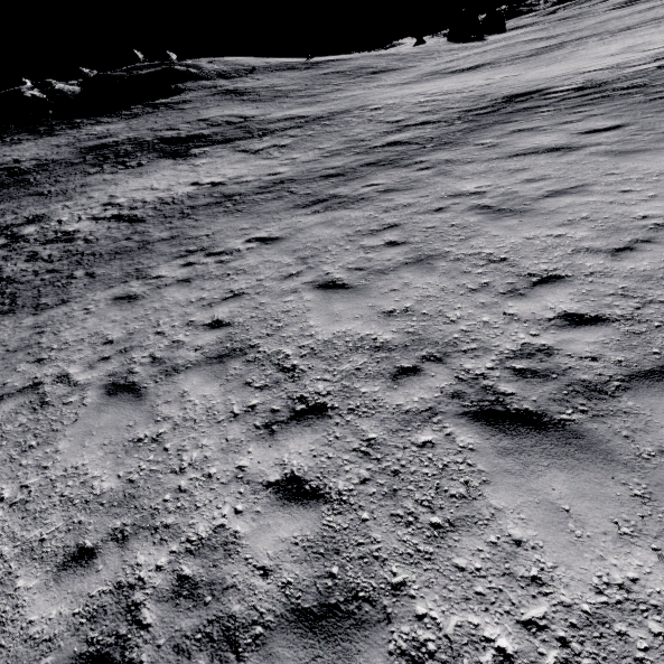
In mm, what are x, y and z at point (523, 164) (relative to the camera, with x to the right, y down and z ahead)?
(5318, -4658, 10133)

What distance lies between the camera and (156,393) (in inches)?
219

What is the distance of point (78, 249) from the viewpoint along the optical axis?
13.4 meters

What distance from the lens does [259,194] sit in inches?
569

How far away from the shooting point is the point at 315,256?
8.39 metres

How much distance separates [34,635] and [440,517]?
376 cm

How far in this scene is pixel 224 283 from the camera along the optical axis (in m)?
8.40

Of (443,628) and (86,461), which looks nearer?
(443,628)

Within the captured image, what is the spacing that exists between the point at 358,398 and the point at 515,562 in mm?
2264

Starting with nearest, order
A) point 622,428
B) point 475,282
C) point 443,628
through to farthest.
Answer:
point 443,628, point 622,428, point 475,282

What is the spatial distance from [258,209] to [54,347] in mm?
7680

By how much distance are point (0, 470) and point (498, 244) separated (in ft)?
28.8

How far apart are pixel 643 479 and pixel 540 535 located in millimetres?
1027

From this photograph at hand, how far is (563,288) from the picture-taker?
5.27 meters

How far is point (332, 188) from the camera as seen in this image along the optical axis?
12.9 metres

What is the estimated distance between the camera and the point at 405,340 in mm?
5156

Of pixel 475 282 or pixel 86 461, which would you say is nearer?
pixel 86 461

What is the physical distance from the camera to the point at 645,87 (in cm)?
1375

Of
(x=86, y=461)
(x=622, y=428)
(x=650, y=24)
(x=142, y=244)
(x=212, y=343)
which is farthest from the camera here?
(x=650, y=24)

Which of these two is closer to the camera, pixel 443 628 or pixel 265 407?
pixel 443 628

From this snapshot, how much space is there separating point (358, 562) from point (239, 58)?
88706mm

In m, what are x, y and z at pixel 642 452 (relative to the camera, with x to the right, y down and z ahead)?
(2.73, 1.07, 3.15)

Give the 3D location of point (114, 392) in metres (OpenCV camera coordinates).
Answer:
(-3.59, 1.00, 5.86)
